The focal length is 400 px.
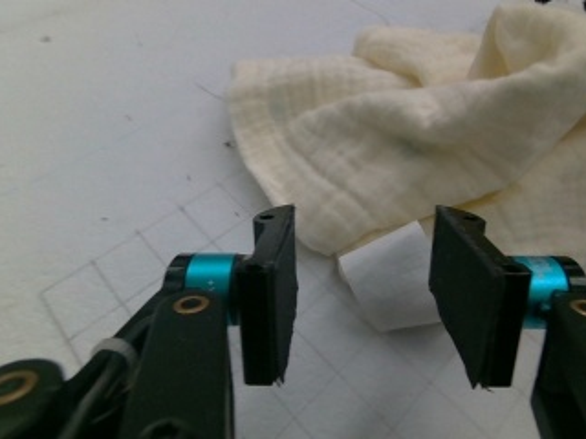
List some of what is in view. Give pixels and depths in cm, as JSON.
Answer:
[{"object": "white tag", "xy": [390, 282], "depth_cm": 12.3}]

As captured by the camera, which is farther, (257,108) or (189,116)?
(189,116)

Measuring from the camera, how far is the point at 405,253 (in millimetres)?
123

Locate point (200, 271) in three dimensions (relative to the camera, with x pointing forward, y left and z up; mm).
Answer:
(80, 18, -10)

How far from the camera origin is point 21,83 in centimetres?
23.0

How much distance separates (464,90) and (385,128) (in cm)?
2.7

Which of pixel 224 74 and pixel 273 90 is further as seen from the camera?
pixel 224 74

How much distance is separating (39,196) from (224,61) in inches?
4.98

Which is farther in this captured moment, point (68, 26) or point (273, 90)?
point (68, 26)

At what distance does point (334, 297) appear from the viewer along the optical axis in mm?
149

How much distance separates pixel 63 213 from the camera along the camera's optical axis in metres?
0.175

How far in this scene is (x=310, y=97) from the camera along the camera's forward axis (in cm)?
17.3

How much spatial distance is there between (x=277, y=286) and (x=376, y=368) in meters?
0.075

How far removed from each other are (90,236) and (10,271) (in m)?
0.029

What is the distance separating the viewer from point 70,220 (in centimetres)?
17.2

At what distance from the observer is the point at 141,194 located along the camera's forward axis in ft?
0.591

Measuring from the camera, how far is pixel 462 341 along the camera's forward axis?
0.256ft

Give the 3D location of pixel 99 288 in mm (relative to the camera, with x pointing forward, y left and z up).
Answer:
(153, 71, -25)
